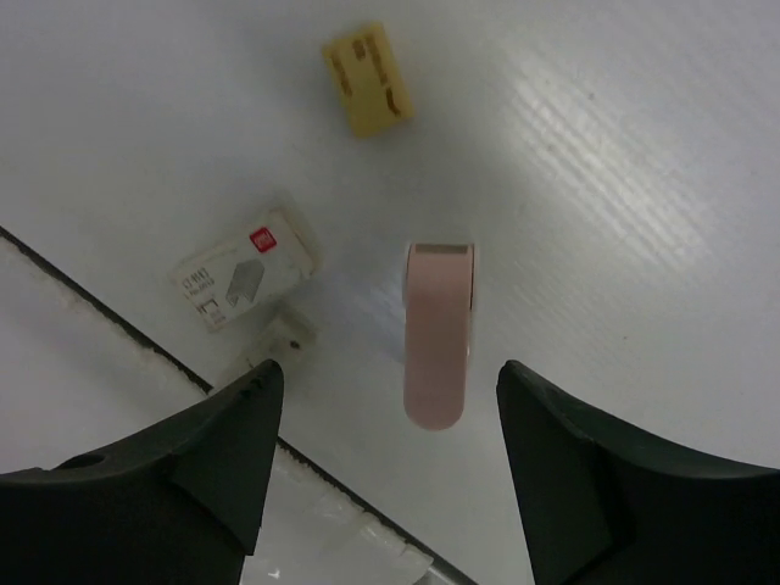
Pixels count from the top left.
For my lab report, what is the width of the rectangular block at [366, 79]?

0.8 in

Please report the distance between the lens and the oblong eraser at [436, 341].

6.4 in

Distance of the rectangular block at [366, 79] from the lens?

6.2 in

